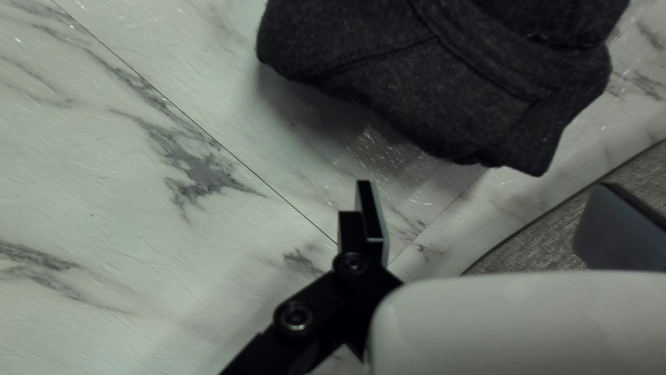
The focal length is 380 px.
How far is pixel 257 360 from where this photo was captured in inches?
3.43

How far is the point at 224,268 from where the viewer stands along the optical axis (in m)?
0.264

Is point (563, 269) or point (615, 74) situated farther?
point (615, 74)

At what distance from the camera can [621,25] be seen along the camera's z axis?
0.912 ft

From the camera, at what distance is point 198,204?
9.66 inches

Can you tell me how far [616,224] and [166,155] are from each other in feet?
0.737

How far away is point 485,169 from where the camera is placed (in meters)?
0.289

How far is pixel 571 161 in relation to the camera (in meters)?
0.306

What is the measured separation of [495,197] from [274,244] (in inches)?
6.82

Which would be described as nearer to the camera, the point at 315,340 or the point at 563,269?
the point at 315,340

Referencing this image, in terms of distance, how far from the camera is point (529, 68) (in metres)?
0.184

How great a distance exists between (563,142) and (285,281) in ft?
0.779

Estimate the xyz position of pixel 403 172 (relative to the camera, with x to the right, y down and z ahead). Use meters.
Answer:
(0.050, -0.011, 0.274)

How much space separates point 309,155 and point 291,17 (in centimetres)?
9.5

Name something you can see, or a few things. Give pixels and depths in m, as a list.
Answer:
- sweatshirt (431, 80): 0.183 m

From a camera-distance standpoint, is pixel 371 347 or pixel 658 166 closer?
pixel 371 347

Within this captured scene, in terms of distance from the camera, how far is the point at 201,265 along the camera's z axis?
25.9 cm

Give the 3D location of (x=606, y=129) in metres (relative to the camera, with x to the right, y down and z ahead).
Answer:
(0.213, -0.045, 0.304)
